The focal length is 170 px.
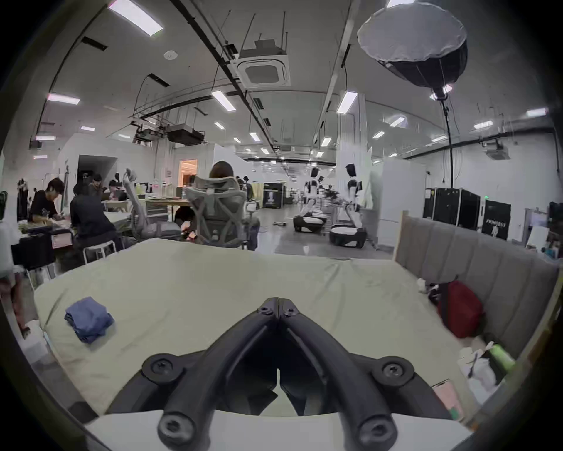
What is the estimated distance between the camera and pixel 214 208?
1223 mm

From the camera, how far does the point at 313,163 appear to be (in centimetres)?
760.3

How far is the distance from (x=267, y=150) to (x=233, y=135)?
186.9cm

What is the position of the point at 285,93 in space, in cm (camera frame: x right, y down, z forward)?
(15.3, -507.7, 516.7)

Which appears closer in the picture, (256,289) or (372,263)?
(256,289)

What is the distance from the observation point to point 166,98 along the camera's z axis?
13.884 feet

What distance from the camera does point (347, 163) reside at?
5354 mm

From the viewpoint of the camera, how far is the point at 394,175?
2.548 meters

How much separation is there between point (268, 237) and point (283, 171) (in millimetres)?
5334

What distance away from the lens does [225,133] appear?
7.085m

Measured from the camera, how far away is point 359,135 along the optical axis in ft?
16.440

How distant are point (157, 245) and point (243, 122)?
742.5cm

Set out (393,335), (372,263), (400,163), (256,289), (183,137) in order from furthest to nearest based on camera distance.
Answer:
(183,137), (400,163), (372,263), (256,289), (393,335)

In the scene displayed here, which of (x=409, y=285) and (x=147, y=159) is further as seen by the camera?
(x=147, y=159)

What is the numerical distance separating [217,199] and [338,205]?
2.847 m

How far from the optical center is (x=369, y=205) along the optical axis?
3.230 metres

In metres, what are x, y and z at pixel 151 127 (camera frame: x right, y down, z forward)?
(-5.381, -4.052, 4.695)

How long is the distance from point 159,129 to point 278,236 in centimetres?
685.2

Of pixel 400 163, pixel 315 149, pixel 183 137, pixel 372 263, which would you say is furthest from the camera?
pixel 315 149

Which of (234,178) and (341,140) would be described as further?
(341,140)

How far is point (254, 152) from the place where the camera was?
7.817 meters

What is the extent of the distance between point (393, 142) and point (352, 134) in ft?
9.094

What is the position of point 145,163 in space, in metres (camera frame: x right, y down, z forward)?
(-5.855, -2.687, 5.295)
